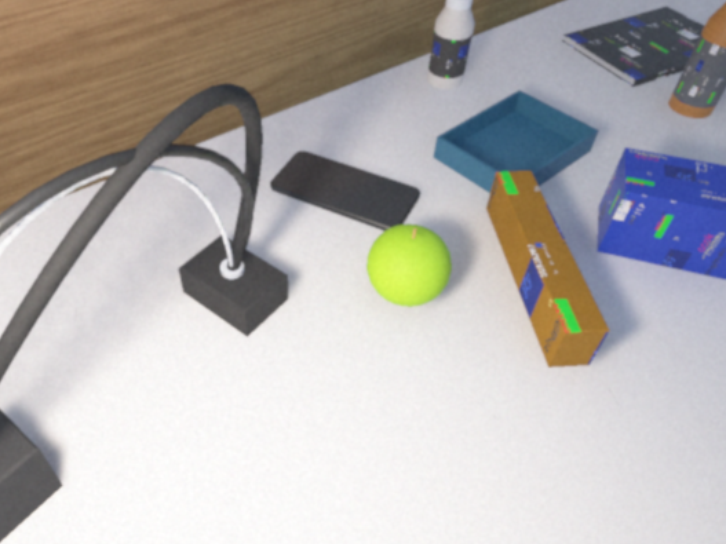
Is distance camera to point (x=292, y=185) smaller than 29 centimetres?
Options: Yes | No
No
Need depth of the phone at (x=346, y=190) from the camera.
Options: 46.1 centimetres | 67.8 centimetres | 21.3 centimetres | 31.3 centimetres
67.8 centimetres
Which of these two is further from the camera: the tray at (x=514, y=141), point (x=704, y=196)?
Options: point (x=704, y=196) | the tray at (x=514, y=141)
the tray at (x=514, y=141)
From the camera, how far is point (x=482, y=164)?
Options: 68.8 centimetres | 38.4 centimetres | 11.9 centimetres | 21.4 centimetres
68.8 centimetres
